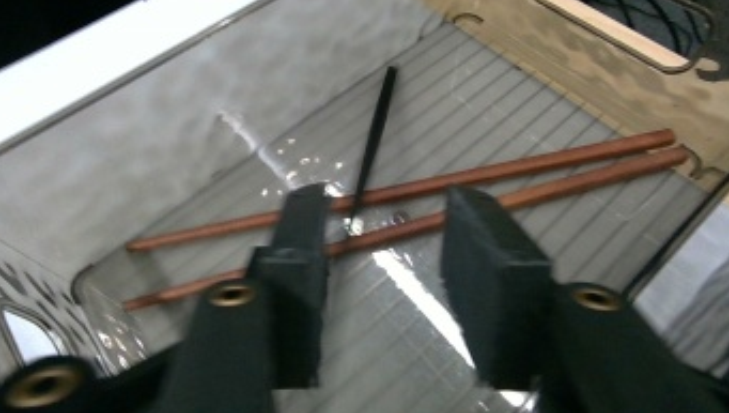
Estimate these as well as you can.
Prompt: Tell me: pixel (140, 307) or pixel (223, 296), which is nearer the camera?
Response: pixel (223, 296)

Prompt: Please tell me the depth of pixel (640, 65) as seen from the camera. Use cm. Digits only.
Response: 21.4

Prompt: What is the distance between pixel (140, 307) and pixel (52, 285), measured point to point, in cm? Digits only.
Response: 3.4

